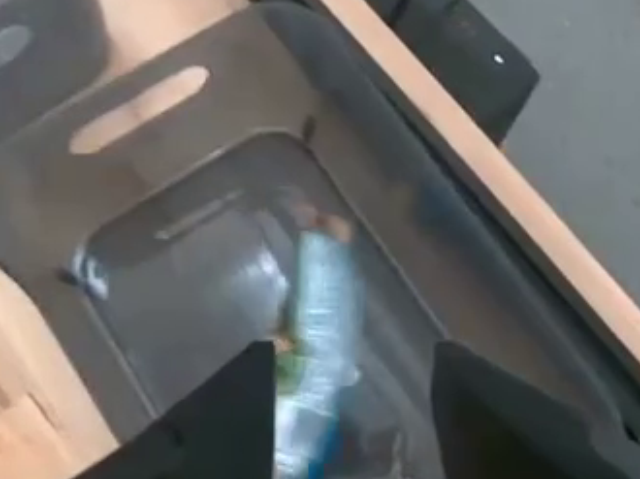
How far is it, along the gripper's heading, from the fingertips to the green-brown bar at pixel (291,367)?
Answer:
I'd say 0.114 meters.
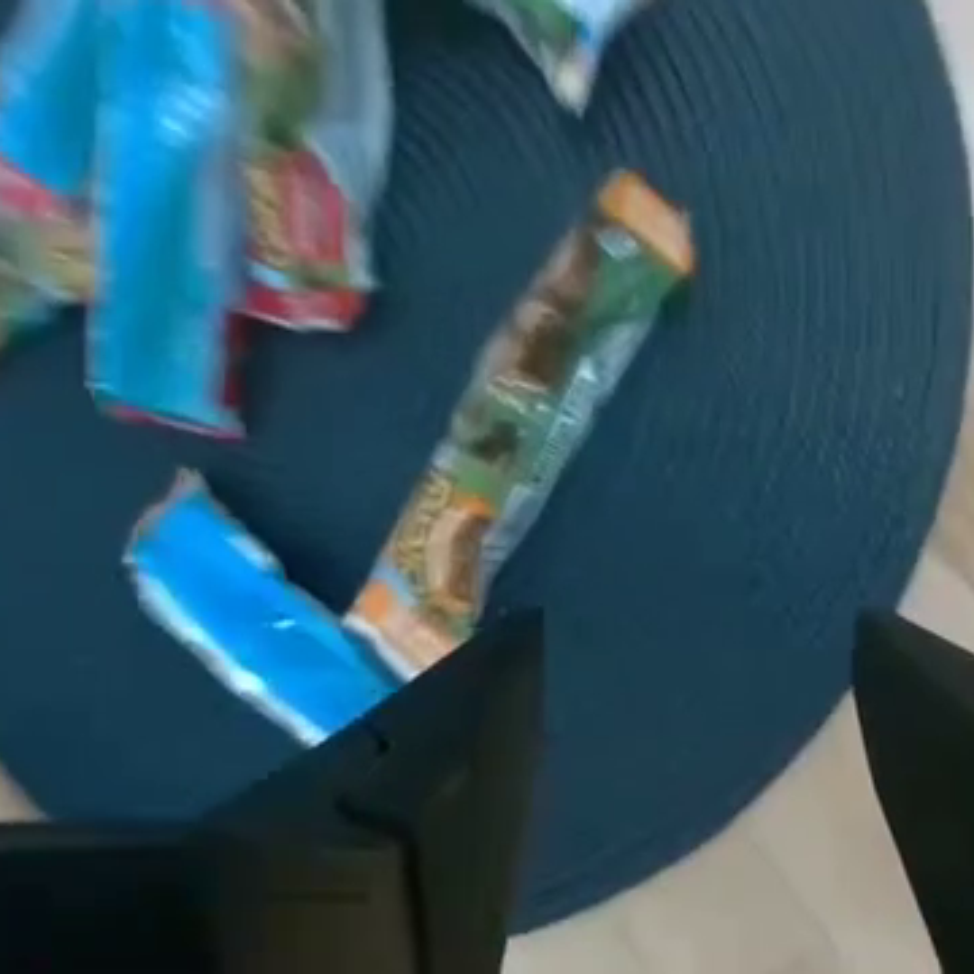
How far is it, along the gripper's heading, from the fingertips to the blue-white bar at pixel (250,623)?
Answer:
I'd say 0.111 meters.
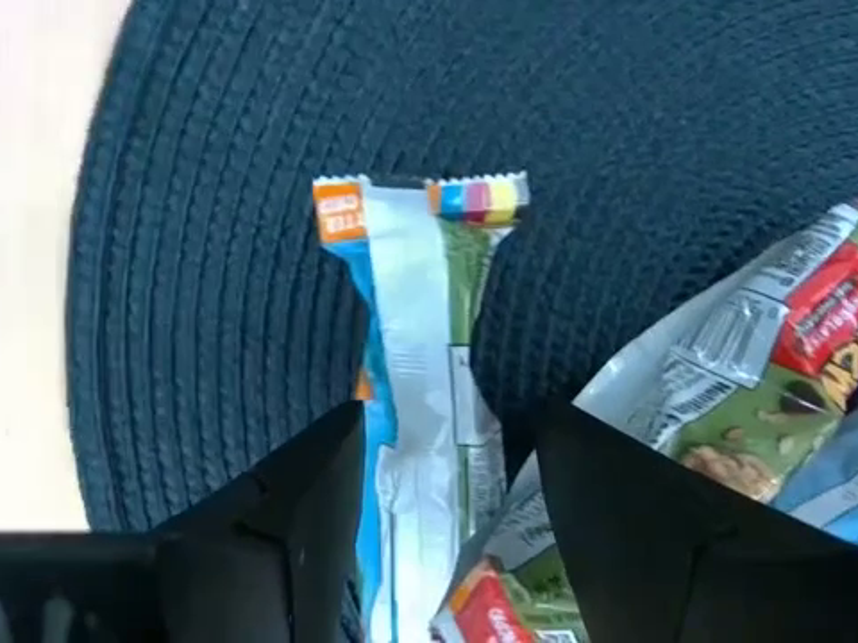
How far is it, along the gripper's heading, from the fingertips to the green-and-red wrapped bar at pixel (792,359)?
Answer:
I'd say 0.009 meters.
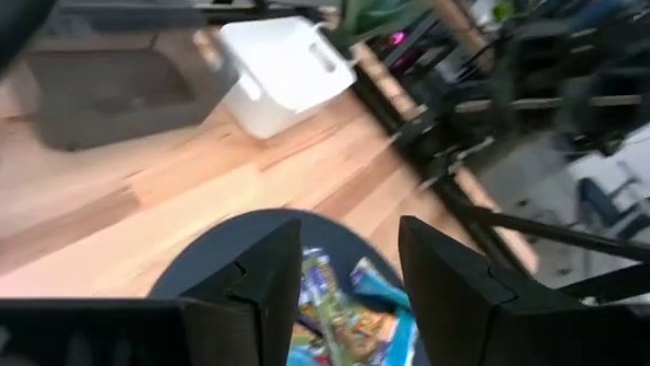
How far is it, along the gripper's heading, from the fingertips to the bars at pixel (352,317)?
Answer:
I'd say 0.210 meters.
